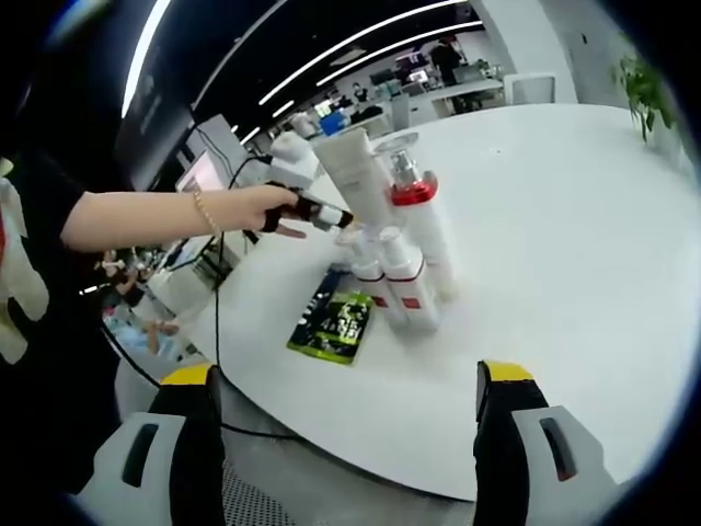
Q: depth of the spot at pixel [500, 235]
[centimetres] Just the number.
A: 25.3
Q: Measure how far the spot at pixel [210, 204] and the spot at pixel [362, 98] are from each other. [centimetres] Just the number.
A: 556.3
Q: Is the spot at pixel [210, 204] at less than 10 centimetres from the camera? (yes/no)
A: No
